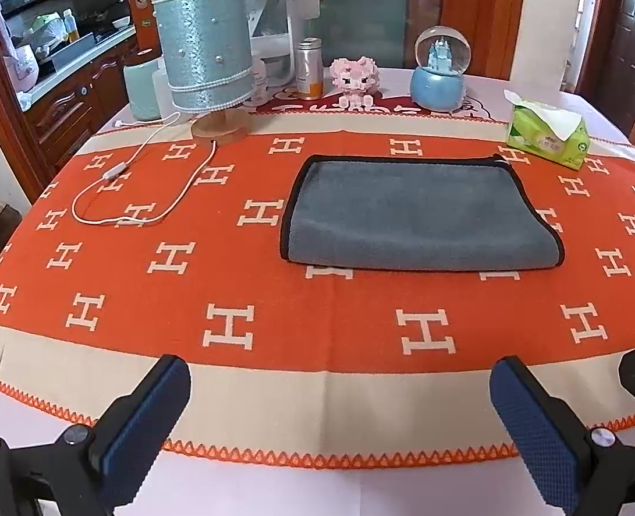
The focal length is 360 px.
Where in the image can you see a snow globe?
(439, 66)

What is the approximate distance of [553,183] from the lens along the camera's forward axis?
42.8 centimetres

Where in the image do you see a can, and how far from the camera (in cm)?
(308, 61), 56.5 cm

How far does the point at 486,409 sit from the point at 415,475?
0.258ft

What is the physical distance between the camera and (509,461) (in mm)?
213

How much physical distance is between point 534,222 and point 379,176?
0.195 metres

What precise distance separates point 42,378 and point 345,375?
30.9cm

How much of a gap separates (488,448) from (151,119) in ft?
2.370

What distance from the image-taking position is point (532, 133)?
44.9 centimetres

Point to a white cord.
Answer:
(114,171)

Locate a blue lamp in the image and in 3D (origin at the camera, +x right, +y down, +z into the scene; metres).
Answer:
(206, 59), at (-0.151, -0.263, 0.407)

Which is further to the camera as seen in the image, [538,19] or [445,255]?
[538,19]

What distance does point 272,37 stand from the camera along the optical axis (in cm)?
57.5

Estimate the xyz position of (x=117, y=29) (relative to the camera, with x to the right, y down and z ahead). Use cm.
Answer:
(-123.2, -137.0, 159.4)

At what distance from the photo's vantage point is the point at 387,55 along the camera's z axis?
775 millimetres

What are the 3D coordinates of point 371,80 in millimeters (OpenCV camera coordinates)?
(92, -311, 569)

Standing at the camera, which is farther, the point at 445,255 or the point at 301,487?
the point at 445,255

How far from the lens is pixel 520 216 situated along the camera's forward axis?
1.201 ft

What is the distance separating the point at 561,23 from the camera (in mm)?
567

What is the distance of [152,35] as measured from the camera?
724 mm

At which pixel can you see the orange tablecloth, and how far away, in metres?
(280, 322), 0.312 metres

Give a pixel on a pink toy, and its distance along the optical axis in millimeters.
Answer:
(355, 78), 555 millimeters

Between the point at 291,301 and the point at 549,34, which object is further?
the point at 549,34
